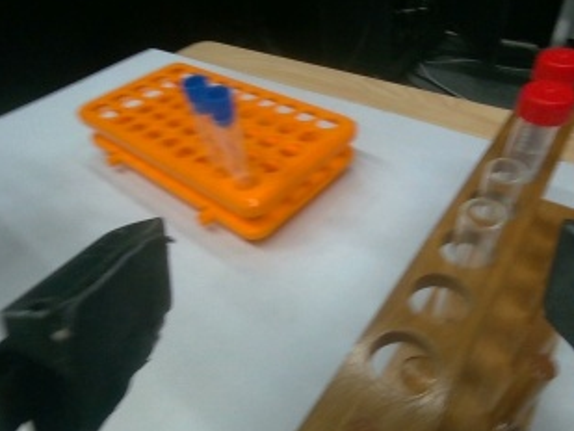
What's the camera depth reading for the surface at column 272, row 361, in millimeters? About 231 mm
What's nearer the camera in this picture, the surface at column 359, row 112 or the surface at column 112, row 38? The surface at column 359, row 112
Distance of the surface at column 272, row 248 from camera < 120 mm? Nope
Out of the surface at column 288, row 168 and the surface at column 508, row 333, which one is the farther away? The surface at column 288, row 168
